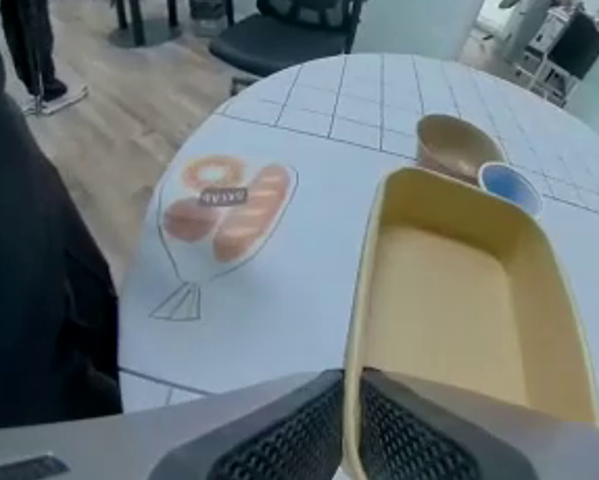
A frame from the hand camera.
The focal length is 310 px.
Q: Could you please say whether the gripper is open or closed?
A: Closed on the rim of a container.
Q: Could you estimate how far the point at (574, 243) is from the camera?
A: It's about 32.3 cm away.
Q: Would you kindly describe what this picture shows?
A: A gripper holds the edge of a yellow tray over a white table with a bread bag design printed on it, with two cup-like containers beside the tray and a black office chair in the background.
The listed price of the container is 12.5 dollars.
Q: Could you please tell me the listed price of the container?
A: 12.5 dollars.
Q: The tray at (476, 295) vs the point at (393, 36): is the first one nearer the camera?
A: Yes.
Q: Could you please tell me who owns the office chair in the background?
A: Sorry, the photo can't show that.
